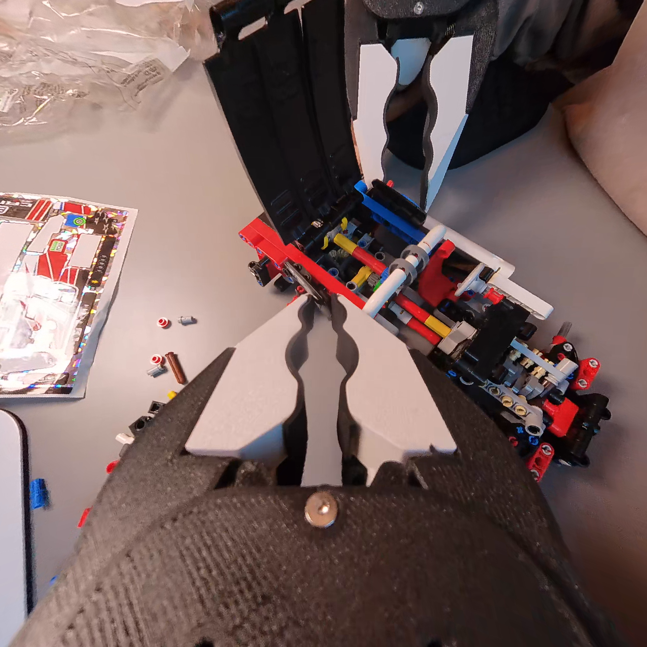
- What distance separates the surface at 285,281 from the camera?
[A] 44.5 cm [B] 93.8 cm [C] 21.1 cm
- [C] 21.1 cm
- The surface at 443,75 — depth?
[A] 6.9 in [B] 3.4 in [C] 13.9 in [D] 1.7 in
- [A] 6.9 in
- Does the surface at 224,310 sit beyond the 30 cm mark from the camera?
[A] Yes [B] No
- [B] No
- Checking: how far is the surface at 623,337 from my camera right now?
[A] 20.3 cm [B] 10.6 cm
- [A] 20.3 cm
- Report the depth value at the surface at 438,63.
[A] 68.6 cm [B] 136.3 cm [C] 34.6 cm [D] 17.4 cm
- [D] 17.4 cm
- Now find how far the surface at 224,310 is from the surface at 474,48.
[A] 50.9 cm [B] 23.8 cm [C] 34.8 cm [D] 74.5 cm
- [B] 23.8 cm
